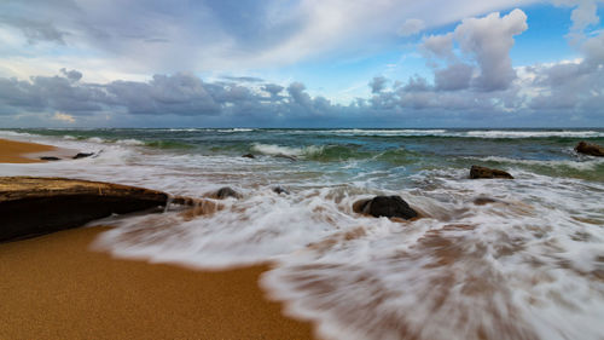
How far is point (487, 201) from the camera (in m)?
4.105
